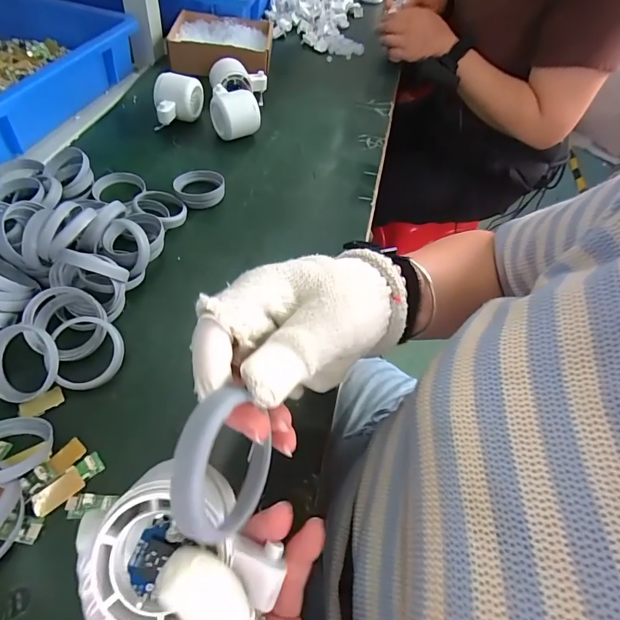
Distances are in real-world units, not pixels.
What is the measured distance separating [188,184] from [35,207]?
16.8cm

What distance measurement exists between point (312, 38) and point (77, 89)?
0.482 m

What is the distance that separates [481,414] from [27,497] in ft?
0.963

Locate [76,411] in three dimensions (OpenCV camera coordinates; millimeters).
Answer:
(-185, 78, 305)

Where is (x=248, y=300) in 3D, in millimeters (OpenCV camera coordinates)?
(-31, -6, 196)

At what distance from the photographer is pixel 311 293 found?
205 mm

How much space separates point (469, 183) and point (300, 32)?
0.489 metres

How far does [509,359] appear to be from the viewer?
21.2 centimetres

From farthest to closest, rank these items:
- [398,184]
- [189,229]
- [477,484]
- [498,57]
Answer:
[398,184] > [498,57] > [189,229] > [477,484]

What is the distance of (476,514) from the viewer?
0.189 meters

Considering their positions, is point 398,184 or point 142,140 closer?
point 142,140

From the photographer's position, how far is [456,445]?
208 millimetres

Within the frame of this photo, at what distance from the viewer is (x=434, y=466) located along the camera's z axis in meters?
0.212

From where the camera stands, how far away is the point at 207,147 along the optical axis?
544 millimetres

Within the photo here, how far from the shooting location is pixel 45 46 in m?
0.595

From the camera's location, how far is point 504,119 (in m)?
0.706

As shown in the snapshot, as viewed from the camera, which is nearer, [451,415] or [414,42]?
[451,415]

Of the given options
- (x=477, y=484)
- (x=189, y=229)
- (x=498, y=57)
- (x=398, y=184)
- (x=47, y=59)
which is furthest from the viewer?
(x=398, y=184)

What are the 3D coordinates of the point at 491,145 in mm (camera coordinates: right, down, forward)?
(372, -344, 817)

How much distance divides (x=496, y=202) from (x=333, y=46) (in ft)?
1.634

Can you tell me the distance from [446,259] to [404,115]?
55.1cm

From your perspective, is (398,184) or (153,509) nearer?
(153,509)

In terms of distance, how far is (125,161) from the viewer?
482mm
